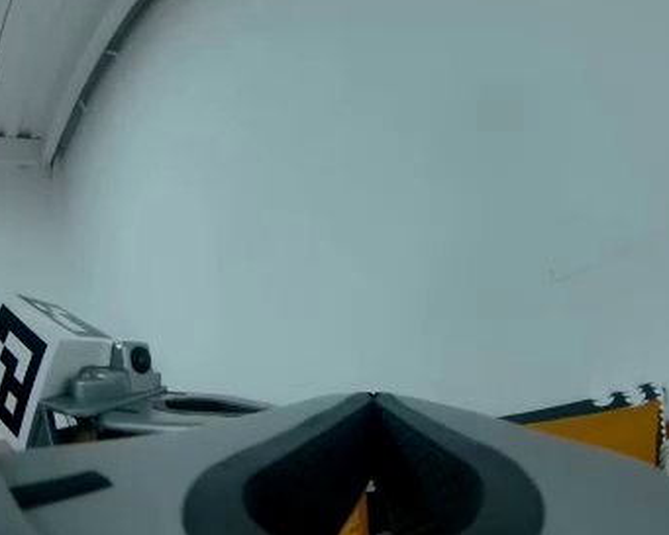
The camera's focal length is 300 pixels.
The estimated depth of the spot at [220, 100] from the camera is 910 millimetres.
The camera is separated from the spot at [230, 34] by 856 millimetres.
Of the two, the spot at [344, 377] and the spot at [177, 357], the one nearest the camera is the spot at [344, 377].
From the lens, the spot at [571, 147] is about 443 millimetres away.
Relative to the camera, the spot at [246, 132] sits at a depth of 863 millimetres.
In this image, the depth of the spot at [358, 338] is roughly 765 millimetres.
